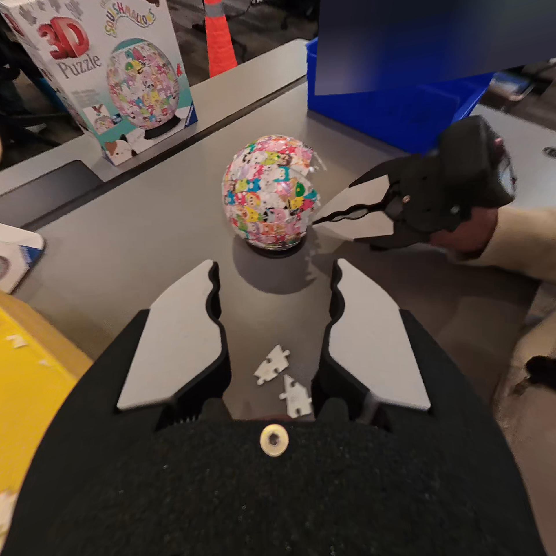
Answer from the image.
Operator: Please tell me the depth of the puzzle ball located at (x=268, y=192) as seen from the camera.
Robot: 8.8 inches
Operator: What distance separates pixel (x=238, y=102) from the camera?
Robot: 20.3 inches
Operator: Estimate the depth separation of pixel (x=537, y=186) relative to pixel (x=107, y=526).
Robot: 14.1 inches
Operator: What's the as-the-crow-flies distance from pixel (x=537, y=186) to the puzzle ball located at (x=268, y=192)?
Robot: 19.2 inches
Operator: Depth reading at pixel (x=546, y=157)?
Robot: 17.0 inches
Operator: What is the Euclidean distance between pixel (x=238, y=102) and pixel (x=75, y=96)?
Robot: 12.0 inches
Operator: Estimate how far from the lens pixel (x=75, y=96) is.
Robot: 12.7 inches
